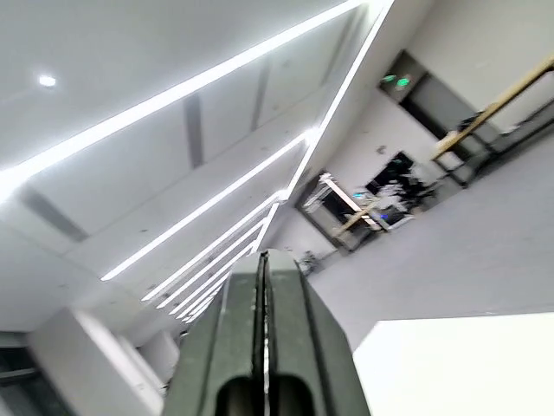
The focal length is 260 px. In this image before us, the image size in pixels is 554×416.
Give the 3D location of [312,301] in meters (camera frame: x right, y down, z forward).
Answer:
(0.011, 0.018, 0.070)

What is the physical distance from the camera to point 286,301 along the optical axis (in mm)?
69

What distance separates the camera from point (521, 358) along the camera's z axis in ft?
1.385

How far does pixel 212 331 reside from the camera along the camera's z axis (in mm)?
66

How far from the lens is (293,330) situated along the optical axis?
6.4 cm

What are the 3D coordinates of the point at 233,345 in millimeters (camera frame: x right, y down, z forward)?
(-9, 27, 62)

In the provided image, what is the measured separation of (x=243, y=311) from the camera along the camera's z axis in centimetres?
6.8

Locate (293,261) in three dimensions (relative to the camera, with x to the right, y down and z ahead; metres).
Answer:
(0.007, 0.009, 0.080)

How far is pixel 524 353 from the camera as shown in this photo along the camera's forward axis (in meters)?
0.425

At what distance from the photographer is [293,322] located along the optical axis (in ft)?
0.213

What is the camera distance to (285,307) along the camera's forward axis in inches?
2.67

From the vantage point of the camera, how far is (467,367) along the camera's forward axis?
1.632 feet
